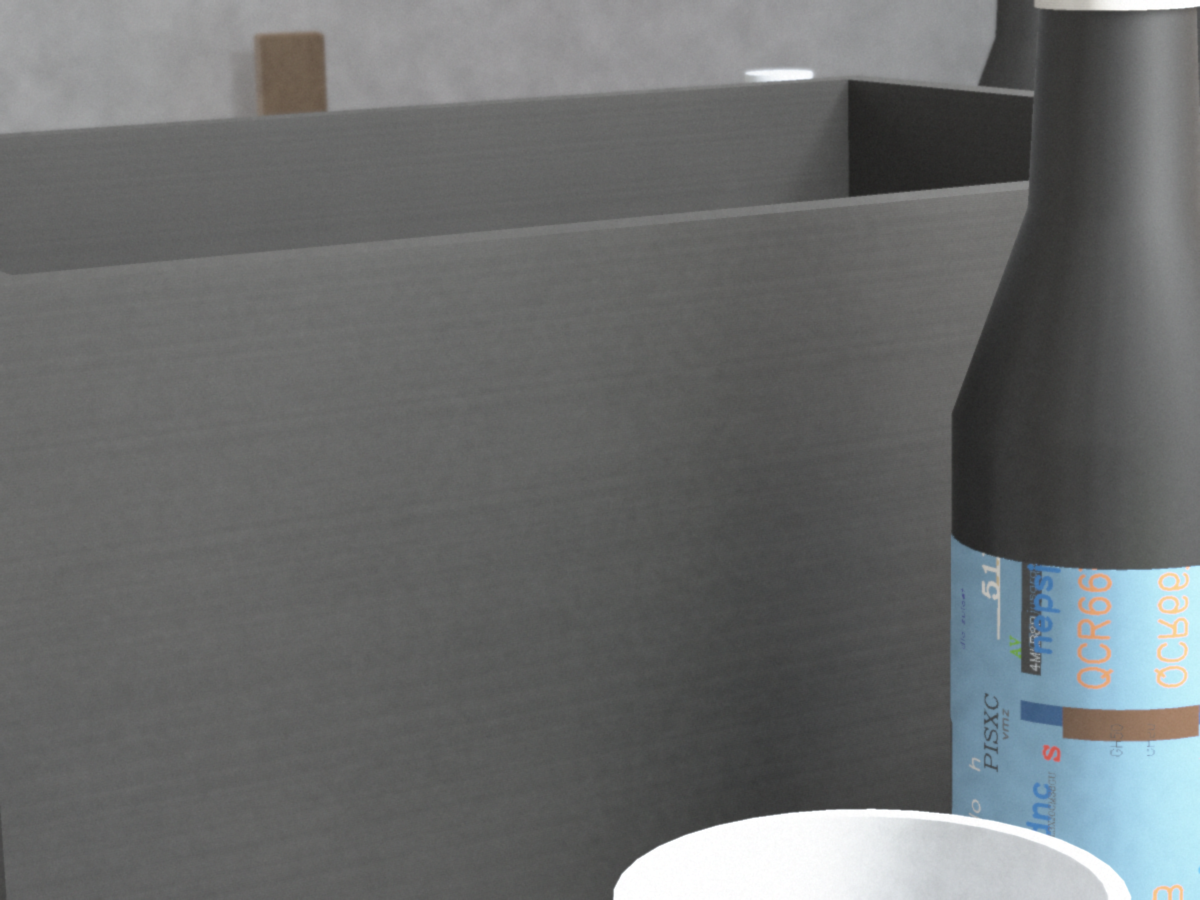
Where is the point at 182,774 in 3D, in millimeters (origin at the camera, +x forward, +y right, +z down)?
(547, -80, 62)

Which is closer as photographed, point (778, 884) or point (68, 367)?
point (778, 884)

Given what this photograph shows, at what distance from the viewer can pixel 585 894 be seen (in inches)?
23.53

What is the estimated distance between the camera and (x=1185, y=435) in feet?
1.682

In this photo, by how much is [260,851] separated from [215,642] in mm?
44

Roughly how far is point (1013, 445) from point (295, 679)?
146mm

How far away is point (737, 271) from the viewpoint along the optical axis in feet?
1.939

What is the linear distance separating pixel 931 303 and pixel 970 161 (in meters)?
0.282

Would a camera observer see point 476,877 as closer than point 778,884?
No

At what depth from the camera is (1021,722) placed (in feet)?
1.737

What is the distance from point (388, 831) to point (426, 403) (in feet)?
0.283

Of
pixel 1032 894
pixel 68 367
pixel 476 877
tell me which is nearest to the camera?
pixel 1032 894

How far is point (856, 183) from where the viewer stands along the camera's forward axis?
0.945 m

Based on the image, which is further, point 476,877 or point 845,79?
point 845,79

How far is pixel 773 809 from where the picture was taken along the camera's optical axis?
618 millimetres

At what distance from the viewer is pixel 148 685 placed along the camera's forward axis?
54.1cm

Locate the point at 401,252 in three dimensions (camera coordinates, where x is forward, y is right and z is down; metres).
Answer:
(0.552, -0.038, -0.038)

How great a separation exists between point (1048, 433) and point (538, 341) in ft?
0.358

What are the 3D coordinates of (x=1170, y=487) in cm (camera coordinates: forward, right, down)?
(51.3, 10.2, 0.7)

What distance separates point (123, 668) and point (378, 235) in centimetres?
34.6

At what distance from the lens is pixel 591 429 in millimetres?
580

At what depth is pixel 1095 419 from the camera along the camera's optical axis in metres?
0.513

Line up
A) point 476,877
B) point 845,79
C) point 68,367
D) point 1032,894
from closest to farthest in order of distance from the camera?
1. point 1032,894
2. point 68,367
3. point 476,877
4. point 845,79
